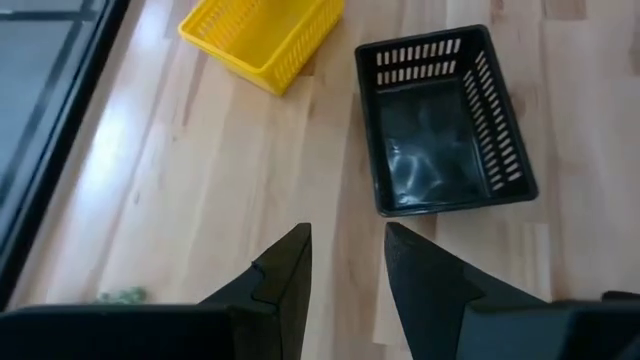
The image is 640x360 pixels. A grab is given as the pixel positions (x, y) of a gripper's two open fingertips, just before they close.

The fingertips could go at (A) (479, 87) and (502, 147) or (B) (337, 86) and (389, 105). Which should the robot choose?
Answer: B

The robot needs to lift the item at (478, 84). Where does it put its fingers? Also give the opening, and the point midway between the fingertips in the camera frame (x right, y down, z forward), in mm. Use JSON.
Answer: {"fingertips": [[455, 107], [527, 125]], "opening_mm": 61, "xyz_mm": [147, -58, 281]}

